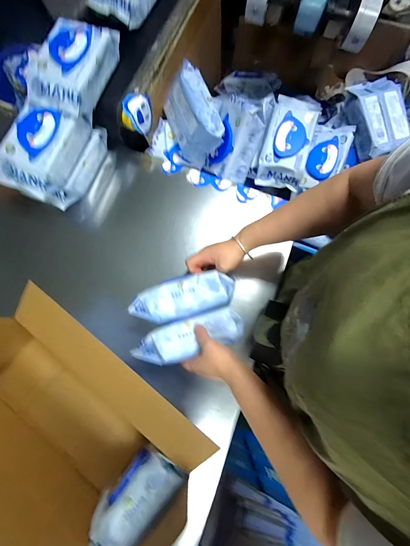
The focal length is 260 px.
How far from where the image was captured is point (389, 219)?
212 mm

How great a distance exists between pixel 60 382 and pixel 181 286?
33.1 cm

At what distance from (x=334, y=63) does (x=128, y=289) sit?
1.84m

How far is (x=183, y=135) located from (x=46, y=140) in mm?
302

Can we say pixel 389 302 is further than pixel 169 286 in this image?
No

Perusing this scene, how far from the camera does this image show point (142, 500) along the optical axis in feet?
1.36

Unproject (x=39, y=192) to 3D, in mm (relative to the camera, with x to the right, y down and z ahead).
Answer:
(-344, -167, 533)

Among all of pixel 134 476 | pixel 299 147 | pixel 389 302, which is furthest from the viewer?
pixel 299 147

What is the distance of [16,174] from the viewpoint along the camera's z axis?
0.53 metres

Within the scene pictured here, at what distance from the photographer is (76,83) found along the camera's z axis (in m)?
0.52

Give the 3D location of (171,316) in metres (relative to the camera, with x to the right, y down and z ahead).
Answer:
(-0.063, 0.081, 0.476)

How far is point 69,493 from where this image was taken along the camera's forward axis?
49.5 centimetres

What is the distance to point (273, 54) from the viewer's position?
3.743 ft

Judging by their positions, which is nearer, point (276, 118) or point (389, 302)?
point (389, 302)

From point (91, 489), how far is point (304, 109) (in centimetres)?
97.2

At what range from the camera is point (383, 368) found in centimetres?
17.3

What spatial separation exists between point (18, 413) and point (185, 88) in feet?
2.65

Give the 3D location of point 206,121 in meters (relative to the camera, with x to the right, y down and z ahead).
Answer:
(0.004, -0.343, 0.582)

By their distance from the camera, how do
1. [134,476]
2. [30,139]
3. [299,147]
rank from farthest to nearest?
[299,147] > [30,139] > [134,476]

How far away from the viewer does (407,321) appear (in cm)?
17.1

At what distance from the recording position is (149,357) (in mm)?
468

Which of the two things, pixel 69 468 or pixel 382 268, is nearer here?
pixel 382 268

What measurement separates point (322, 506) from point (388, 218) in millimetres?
315
